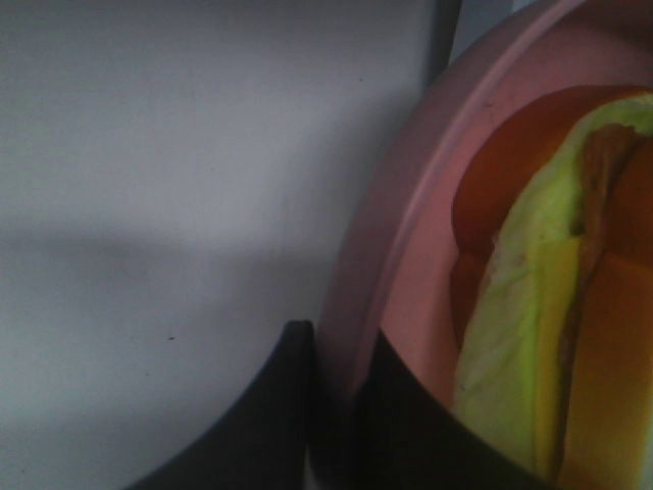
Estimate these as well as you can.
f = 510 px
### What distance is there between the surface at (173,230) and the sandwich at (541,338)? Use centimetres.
Just about 12.3 centimeters.

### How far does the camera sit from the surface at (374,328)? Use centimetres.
Somewhere near 8.8 centimeters.

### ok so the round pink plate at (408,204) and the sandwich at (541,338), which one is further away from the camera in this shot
That would be the sandwich.

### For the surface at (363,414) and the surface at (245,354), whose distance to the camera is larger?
The surface at (245,354), I'd say.

